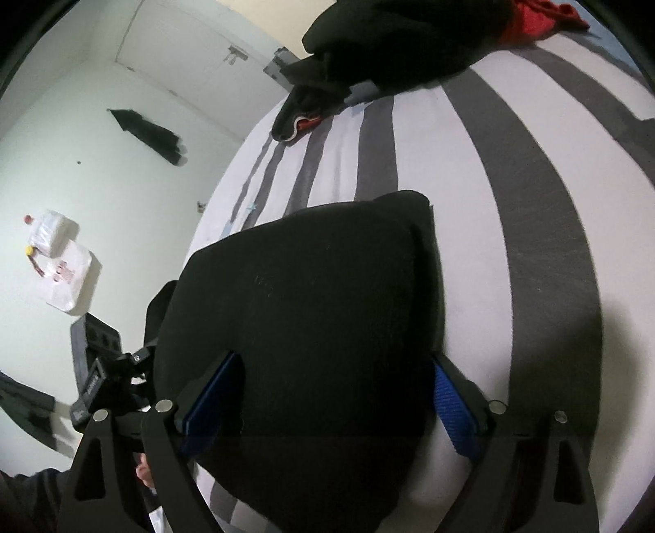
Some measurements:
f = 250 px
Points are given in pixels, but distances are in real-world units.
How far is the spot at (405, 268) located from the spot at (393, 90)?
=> about 26.2 cm
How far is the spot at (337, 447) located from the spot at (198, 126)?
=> about 230.7 cm
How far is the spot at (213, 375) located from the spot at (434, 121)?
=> about 22.8 cm
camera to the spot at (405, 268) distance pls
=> about 10.1 cm
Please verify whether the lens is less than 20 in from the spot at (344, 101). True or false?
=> true
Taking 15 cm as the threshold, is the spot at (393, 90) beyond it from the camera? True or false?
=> true
